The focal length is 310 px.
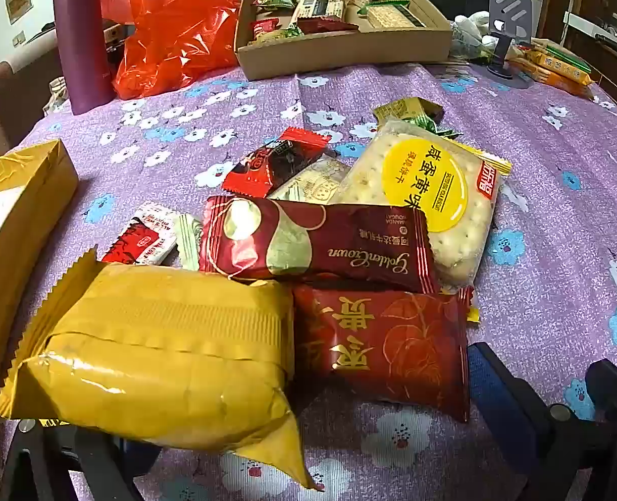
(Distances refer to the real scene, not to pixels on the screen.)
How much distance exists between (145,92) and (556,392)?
1.321 feet

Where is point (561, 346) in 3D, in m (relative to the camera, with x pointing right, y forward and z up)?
(0.114, 0.101, -0.044)

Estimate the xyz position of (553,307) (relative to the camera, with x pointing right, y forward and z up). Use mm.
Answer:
(115, 112, -27)

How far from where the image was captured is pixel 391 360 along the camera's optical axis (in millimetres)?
81

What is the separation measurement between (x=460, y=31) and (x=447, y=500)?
1.439 feet

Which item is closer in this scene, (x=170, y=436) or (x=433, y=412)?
(x=170, y=436)

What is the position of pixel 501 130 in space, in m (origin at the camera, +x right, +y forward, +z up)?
(0.146, 0.193, 0.094)

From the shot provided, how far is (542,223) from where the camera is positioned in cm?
14.1

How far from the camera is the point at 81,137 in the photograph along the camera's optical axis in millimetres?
243

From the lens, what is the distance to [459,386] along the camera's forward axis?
0.083m

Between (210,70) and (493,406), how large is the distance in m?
0.367

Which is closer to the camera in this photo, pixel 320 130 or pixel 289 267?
pixel 289 267

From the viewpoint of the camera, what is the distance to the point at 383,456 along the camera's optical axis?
0.288 feet

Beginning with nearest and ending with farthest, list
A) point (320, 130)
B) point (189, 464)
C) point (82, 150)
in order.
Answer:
point (189, 464) < point (320, 130) < point (82, 150)

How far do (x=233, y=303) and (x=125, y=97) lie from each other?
1.109 feet

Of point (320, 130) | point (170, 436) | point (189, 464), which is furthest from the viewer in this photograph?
point (320, 130)

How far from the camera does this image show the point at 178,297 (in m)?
0.074

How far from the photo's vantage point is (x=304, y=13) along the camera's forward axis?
27.4 centimetres

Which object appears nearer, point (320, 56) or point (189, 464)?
point (189, 464)

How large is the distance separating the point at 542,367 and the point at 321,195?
131 millimetres

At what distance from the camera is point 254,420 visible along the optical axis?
2.17 inches

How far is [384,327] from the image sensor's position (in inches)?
3.38

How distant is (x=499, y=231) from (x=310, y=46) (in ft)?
0.705
